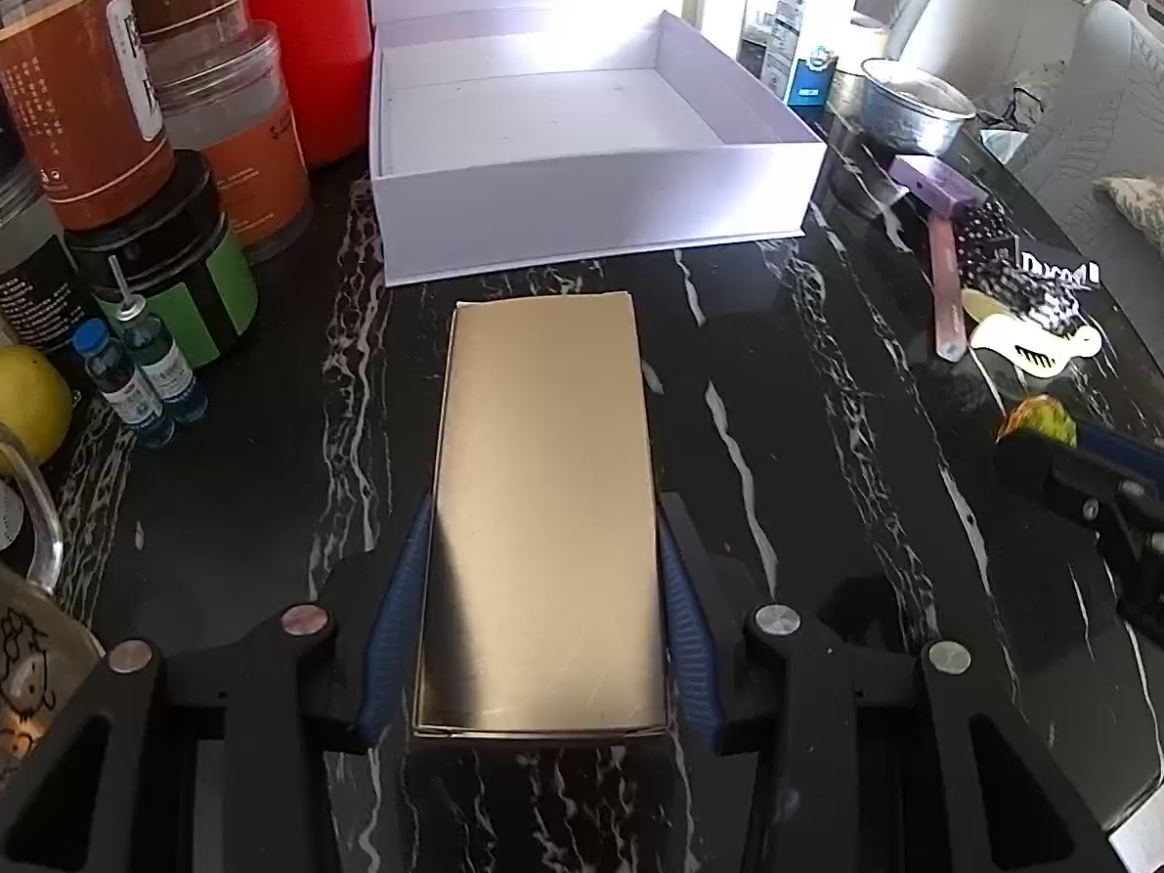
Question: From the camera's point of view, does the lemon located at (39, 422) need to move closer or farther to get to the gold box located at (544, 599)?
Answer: closer

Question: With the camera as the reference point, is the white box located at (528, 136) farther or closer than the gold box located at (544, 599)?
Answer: farther

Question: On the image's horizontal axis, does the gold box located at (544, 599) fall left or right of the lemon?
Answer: right

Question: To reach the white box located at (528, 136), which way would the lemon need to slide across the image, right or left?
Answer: right

